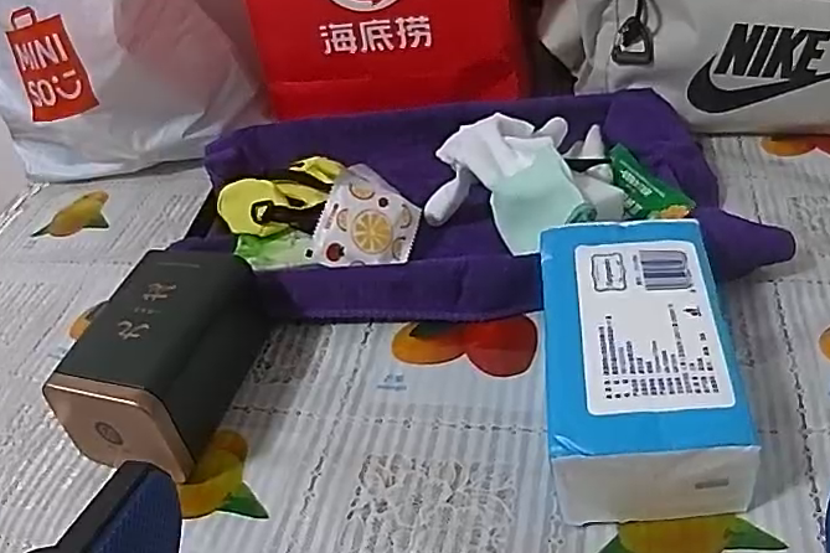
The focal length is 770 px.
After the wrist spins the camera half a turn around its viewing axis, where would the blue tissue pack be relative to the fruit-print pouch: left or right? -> left
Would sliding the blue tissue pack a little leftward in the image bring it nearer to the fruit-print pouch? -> yes
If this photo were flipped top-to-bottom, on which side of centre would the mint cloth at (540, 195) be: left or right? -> right
